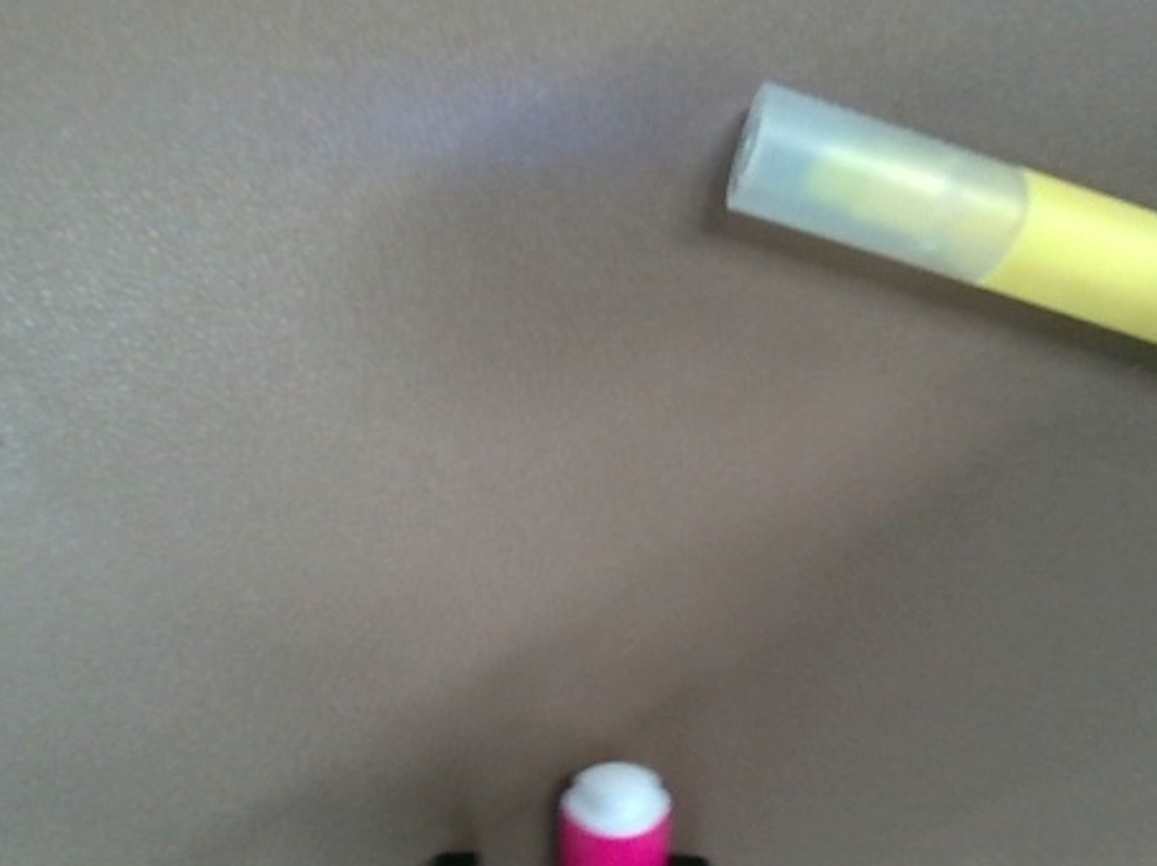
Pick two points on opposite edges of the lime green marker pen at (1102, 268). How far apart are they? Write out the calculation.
Real span ~ 1.5 cm
Edges: (1086, 319), (1123, 203)
Apparent span = sqrt((1123 - 1086)**2 + (319 - 203)**2) = 122 px
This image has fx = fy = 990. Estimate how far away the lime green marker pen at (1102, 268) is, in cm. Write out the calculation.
Depth = focal length * real span / apparent span = 990 * 1.5 / 122 = 12.2 cm
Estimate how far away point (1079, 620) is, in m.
0.151
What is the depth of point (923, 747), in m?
0.155
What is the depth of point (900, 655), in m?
0.150
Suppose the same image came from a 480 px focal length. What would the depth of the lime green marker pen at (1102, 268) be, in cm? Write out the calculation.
Depth = focal length * real span / apparent span = 480 * 1.5 / 122 = 5.9 cm
